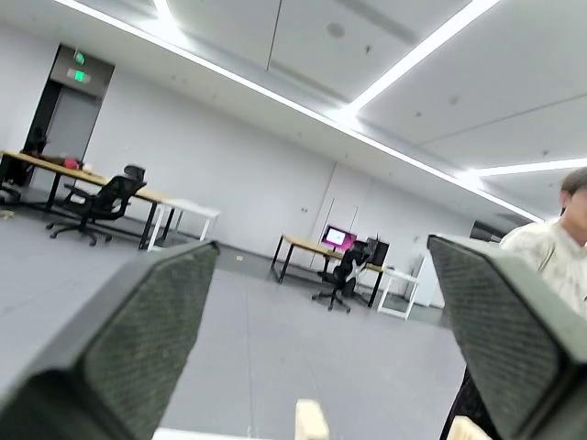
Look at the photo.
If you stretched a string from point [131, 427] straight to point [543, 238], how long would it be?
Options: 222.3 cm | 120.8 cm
120.8 cm
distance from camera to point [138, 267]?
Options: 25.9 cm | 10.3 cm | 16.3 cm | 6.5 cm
6.5 cm
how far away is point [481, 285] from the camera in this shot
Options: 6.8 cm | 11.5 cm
6.8 cm
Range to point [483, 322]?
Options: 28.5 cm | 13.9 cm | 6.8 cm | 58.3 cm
6.8 cm
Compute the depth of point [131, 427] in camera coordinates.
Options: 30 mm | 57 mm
57 mm
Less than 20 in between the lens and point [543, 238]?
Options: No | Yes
No
